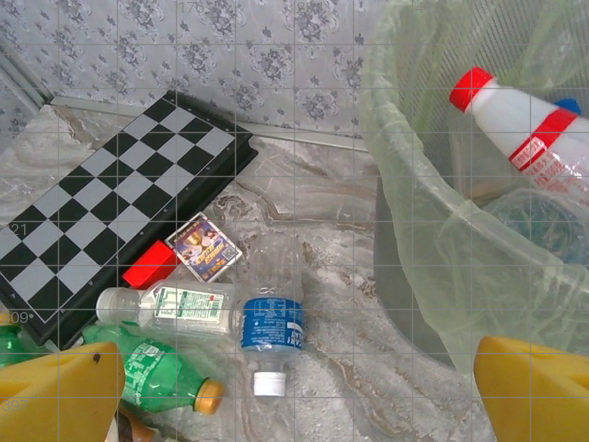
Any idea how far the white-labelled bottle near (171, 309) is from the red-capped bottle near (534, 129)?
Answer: approximately 347 millimeters
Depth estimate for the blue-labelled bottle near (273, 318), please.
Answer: approximately 348 millimeters
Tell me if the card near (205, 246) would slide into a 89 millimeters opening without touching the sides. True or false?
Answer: true
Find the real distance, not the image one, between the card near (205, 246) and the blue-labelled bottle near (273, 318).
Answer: approximately 149 millimeters
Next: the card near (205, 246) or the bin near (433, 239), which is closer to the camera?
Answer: the bin
